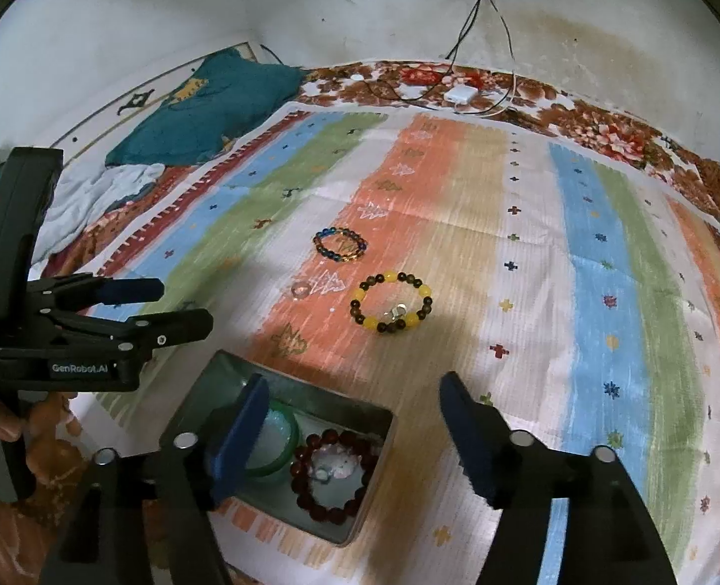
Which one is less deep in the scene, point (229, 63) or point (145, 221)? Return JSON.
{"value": "point (145, 221)"}

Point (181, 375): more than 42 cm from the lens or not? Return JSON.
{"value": false}

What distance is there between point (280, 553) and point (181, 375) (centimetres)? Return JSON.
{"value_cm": 19.5}

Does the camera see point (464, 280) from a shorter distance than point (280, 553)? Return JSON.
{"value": false}

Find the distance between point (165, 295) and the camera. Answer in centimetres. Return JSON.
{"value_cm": 34.1}

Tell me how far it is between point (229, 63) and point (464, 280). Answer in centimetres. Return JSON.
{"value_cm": 107.9}

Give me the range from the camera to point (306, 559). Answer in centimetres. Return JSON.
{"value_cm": 15.7}

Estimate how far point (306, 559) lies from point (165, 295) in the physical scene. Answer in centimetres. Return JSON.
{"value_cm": 34.2}

